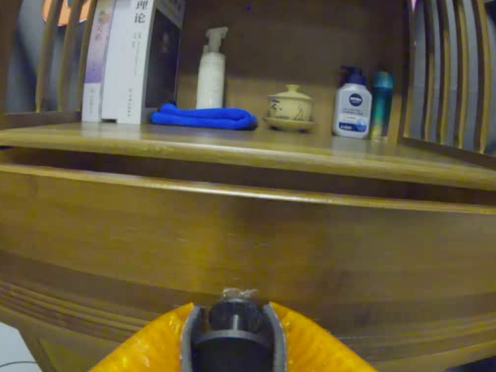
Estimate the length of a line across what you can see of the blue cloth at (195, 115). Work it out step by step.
Actual size ~ 13.8 cm
Edges: (155, 113), (256, 120)
Size in the image = sqrt((256 - 155)**2 + (120 - 113)**2) = 101 px
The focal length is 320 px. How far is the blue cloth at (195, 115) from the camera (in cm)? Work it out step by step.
Distance from the camera = focal length * actual size / size in the image = 320 * 13.8 / 101 = 43.7 cm
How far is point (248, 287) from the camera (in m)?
0.137
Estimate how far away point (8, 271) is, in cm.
14.6
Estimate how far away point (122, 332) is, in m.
0.147
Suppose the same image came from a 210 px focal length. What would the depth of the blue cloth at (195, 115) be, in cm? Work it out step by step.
Distance from the camera = focal length * actual size / size in the image = 210 * 13.8 / 101 = 28.7 cm
